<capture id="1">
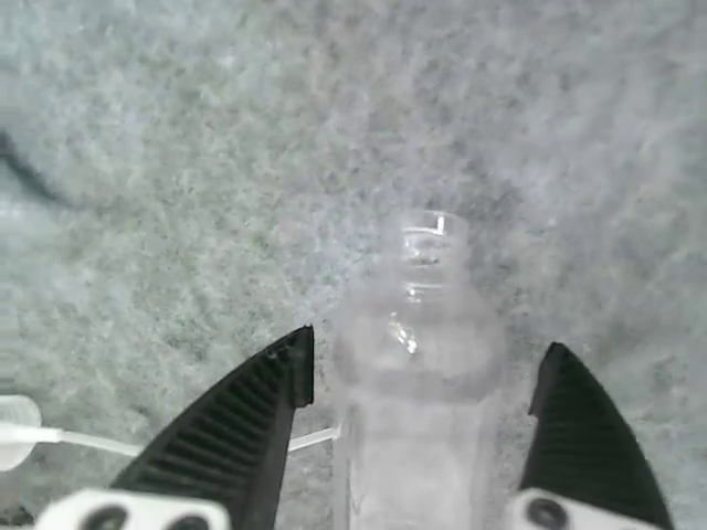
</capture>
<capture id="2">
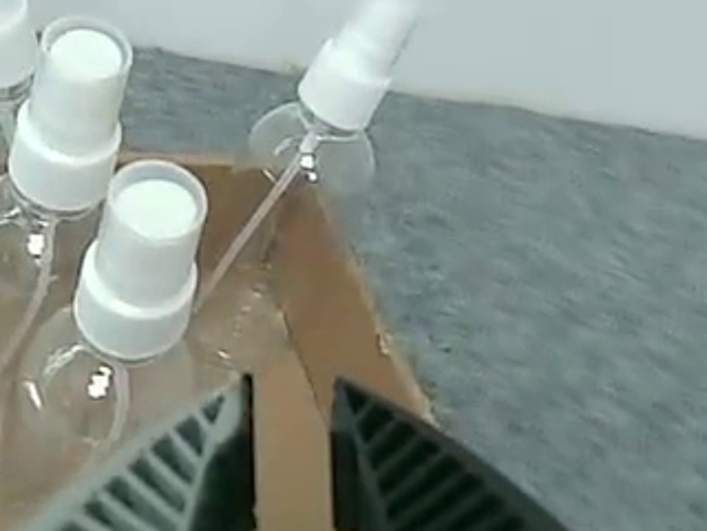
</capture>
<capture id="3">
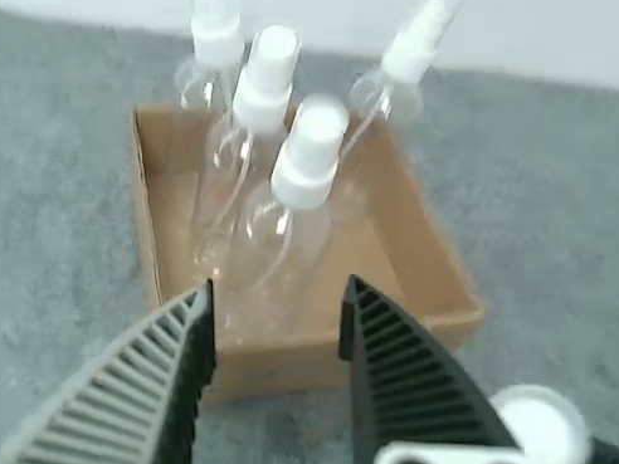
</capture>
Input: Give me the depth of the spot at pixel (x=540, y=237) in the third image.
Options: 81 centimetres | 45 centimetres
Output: 45 centimetres
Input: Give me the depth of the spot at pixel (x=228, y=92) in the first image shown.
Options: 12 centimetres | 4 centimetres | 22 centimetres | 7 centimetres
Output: 12 centimetres
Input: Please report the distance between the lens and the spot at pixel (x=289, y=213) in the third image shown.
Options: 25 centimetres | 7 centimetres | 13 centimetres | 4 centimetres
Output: 25 centimetres
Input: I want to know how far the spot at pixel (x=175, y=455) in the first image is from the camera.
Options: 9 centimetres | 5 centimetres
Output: 9 centimetres
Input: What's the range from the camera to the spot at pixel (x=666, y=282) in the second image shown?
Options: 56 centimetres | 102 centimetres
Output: 56 centimetres
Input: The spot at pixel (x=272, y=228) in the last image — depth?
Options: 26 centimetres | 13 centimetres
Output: 26 centimetres
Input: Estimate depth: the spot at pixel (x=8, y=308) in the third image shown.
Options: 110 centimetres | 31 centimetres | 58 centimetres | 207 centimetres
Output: 31 centimetres
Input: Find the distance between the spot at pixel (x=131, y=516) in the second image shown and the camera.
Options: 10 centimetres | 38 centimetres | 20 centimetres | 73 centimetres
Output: 10 centimetres
